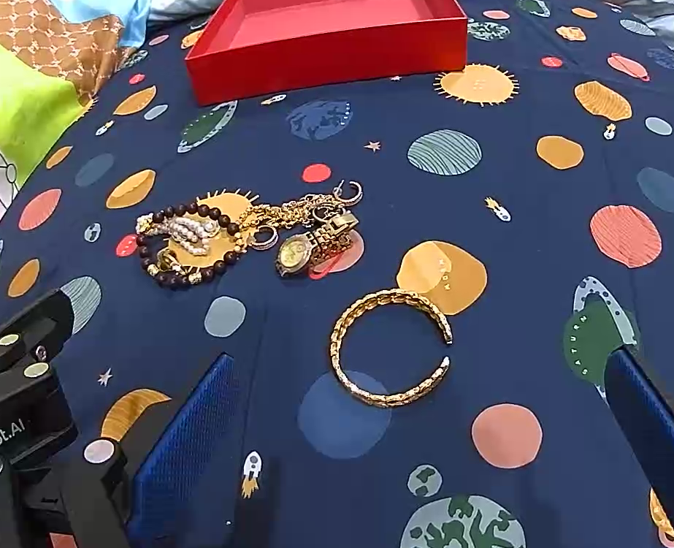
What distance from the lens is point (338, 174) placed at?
0.293m

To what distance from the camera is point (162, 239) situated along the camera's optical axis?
28.4 cm

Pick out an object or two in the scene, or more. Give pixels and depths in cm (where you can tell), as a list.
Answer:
- empty red tray [334,71]: 35.1 cm
- dark bead bracelet [155,271]
- gold watch [297,253]: 24.5 cm
- gold open bangle [392,359]

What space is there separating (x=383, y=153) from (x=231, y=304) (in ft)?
0.470

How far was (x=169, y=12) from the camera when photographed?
21.01 inches

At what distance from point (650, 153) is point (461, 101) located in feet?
0.501

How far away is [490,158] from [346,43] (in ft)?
0.506

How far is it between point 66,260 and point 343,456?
0.238 m

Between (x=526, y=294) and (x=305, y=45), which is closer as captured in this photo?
(x=526, y=294)

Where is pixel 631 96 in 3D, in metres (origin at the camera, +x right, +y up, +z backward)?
(0.247, 0.150, -0.305)

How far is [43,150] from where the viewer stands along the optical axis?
39.7 centimetres

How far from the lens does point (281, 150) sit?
1.040 ft

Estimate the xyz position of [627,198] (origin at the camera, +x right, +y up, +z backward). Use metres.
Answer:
(0.182, 0.046, -0.240)

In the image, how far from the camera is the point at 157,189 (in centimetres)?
31.4

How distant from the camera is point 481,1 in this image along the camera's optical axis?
0.453 meters

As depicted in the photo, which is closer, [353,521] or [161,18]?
[353,521]

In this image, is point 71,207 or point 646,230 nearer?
point 646,230

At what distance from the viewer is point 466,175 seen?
0.274 meters
